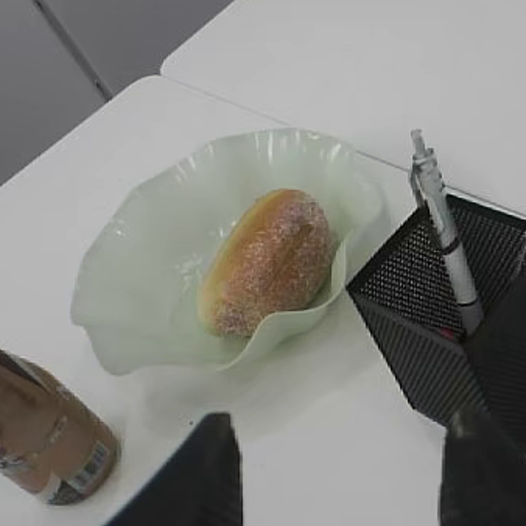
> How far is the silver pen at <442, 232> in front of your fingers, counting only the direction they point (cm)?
24.6
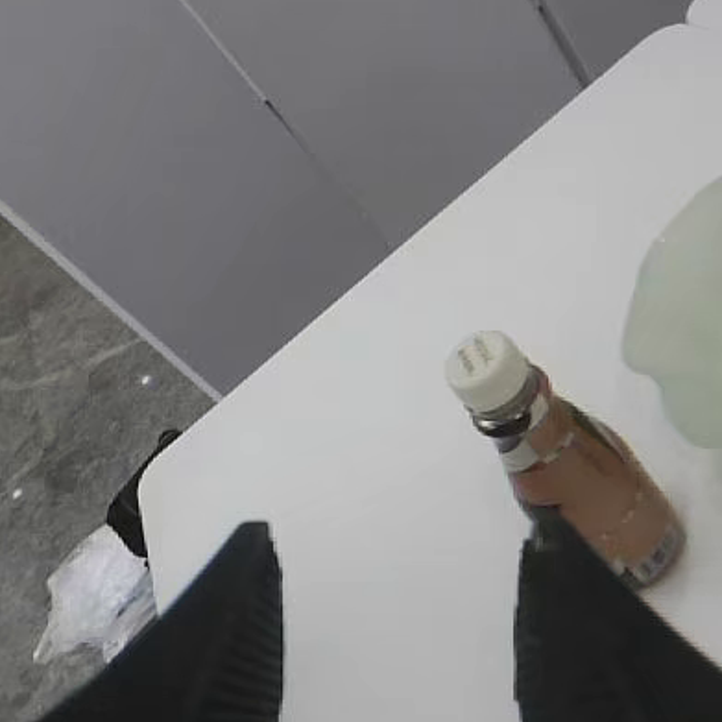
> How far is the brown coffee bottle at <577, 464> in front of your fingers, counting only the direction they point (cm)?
24.0
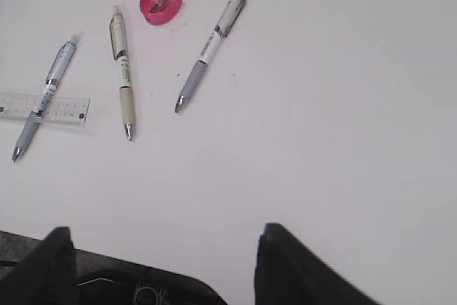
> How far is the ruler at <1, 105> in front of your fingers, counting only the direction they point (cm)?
36.6
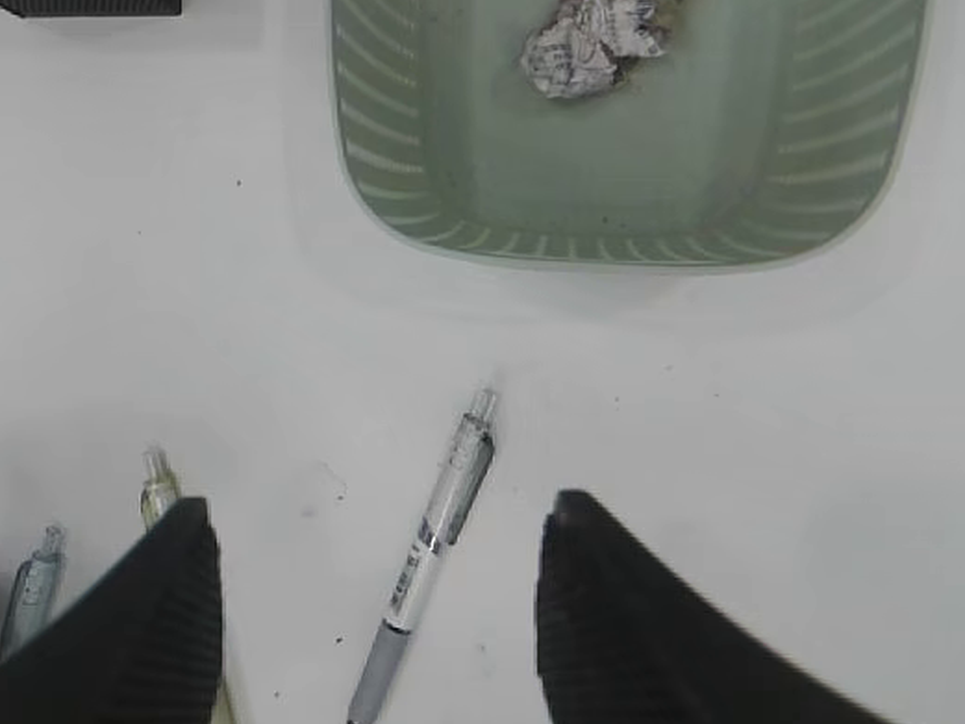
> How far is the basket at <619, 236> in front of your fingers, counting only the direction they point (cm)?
20.5
